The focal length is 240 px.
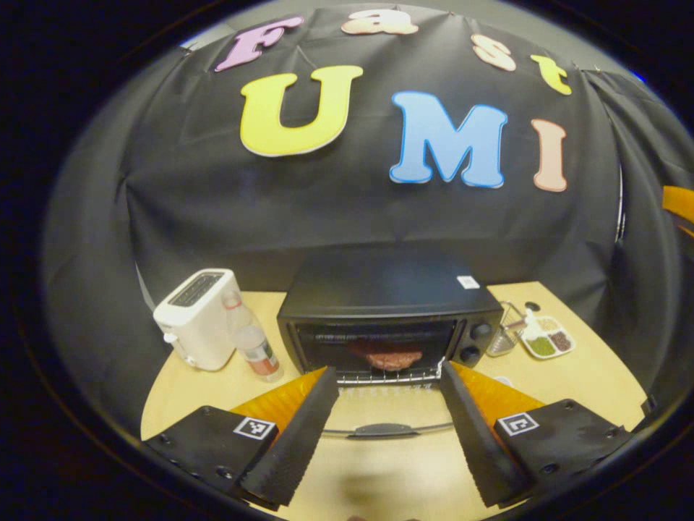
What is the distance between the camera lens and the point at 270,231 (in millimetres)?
621

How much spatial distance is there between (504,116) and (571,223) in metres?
0.52

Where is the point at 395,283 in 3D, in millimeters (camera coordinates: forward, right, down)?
(386, 82, 44)

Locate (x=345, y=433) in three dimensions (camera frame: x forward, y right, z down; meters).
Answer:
(0.272, -0.017, 0.312)

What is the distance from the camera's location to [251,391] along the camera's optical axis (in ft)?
1.19

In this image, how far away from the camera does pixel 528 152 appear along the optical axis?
47.3 centimetres

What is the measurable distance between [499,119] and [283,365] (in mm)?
919

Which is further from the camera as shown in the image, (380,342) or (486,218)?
(486,218)

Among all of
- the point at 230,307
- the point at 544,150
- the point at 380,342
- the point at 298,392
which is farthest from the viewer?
the point at 544,150

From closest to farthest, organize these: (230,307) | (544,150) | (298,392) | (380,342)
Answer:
(298,392), (230,307), (380,342), (544,150)

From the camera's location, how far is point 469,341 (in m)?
0.32

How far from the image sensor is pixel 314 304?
34.0 cm

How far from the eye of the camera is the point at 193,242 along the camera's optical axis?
0.64m

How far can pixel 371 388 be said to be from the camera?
1.191 ft

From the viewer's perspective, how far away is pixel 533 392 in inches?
10.48

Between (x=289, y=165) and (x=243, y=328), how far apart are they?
17.78 inches

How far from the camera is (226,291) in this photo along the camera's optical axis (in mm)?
476

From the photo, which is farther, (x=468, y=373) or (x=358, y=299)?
(x=358, y=299)

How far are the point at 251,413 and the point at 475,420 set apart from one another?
10.0 centimetres

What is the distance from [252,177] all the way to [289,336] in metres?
0.47

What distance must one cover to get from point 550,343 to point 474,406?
530 mm

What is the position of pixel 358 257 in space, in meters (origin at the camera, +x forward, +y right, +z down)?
(0.504, 0.026, -0.006)

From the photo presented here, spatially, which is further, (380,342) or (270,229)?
(270,229)
